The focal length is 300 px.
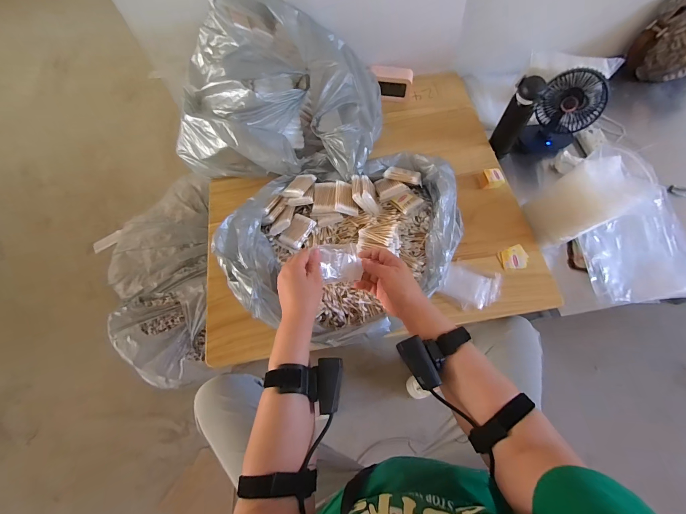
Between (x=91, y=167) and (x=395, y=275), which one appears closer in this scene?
(x=395, y=275)

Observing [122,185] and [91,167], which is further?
[91,167]

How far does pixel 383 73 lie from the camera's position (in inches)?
34.41

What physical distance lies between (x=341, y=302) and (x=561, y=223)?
21.10 inches

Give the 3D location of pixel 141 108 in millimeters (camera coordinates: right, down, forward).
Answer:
(-1244, -921, 1881)

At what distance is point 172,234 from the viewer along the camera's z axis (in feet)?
3.931

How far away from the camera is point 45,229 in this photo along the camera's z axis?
1.289 m

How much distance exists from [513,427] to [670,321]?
1263mm

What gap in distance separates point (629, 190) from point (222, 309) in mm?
880

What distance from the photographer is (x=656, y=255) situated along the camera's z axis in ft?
2.419

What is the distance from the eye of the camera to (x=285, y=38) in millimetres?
732

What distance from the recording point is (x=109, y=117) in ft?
6.161

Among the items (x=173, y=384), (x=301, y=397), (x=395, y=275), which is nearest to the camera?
(x=301, y=397)

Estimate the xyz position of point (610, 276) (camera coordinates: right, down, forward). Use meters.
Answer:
(0.638, 0.046, 0.725)

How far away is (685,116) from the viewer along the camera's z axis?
1.021 m

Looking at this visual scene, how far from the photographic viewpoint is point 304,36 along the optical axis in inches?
27.51

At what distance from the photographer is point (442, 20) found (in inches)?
34.09

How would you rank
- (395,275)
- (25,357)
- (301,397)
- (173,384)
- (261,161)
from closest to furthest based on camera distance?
(301,397) → (395,275) → (261,161) → (173,384) → (25,357)

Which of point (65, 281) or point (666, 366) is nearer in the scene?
point (666, 366)

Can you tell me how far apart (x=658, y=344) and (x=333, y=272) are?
53.22 inches

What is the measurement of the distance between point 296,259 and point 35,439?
1.413 metres

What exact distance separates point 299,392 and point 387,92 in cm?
84.9

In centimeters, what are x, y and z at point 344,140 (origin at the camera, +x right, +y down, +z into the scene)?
(0.4, -25.1, 65.9)
